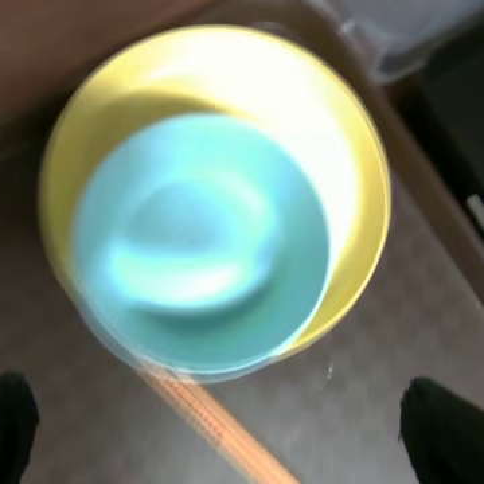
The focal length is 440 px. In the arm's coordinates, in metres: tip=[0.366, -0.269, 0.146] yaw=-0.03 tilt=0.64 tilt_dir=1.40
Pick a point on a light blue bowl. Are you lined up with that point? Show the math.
Light blue bowl: pixel (202, 270)
Going straight down, the gripper lands at: (191, 357)
Error right in the picture ≈ 0.007 m
Error up in the picture ≈ 0.043 m
Picture right, in the arm's axes = (cos(yaw), sin(yaw)) = (cos(-0.03), sin(-0.03)) = (1.000, -0.030)
Picture up, in the arm's axes = (-sin(yaw), cos(yaw)) = (0.030, 1.000)
Move = error right × picture right + error up × picture up = 0.007 × (1.000, -0.030) + 0.043 × (0.030, 1.000) = (0.008, 0.043) m
Goal = tip + move = (0.366, -0.269) + (0.008, 0.043) = (0.374, -0.226) m
Length of the move = √(0.008² + 0.043²) = 0.044 m
Lined up (within 0.02 m)? 0.044 ≥ 0.02, so no
